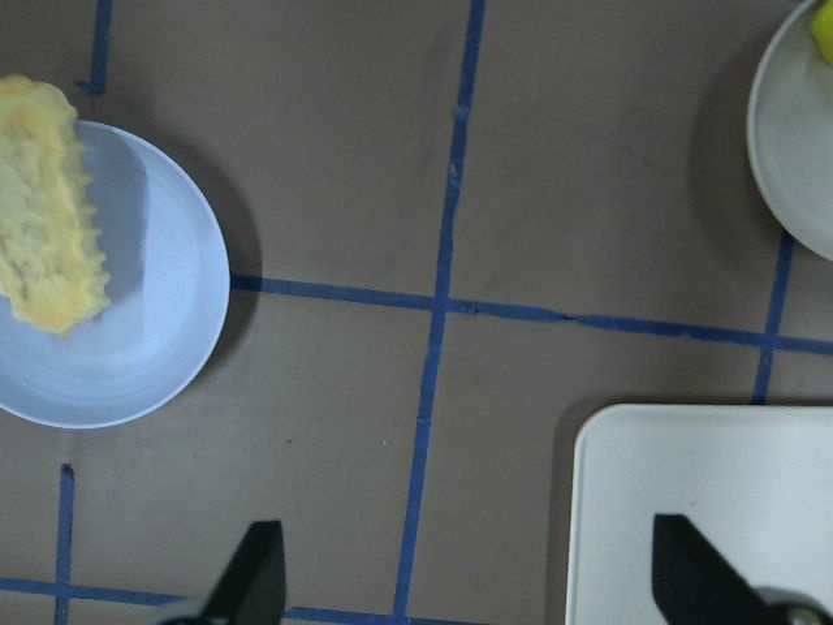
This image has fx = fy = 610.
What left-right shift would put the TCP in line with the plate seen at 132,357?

Left 21.0 cm

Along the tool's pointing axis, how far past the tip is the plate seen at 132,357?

Approximately 25.6 cm

